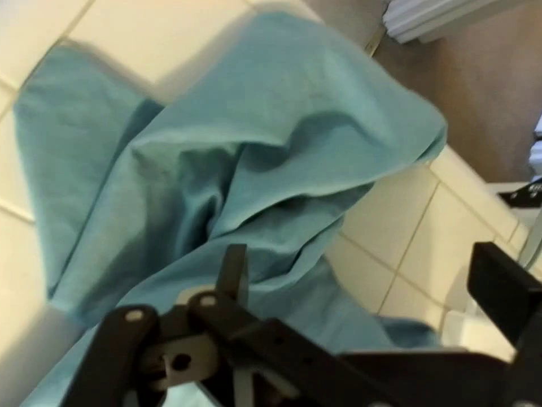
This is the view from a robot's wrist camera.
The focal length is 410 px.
camera-to-cloth near (x=269, y=129) distance = 0.295 metres
pixel (x=276, y=112) depth (from camera) = 0.301 metres
range pixel (x=325, y=96) to the cloth near (x=269, y=129) = 0.058 metres
pixel (x=412, y=258)–pixel (x=276, y=112) distance = 0.218 metres
